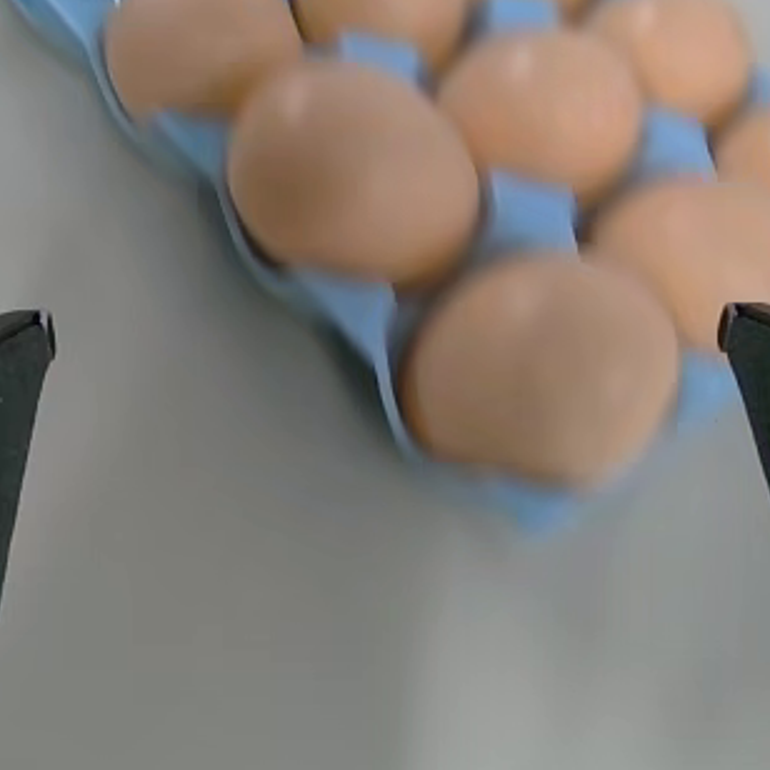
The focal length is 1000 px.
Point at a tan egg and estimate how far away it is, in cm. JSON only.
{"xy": [543, 363], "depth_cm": 16.8}
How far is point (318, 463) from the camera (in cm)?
18.5
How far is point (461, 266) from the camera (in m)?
0.19
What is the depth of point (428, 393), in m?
0.17
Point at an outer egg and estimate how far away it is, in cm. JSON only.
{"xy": [711, 243], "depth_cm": 18.5}
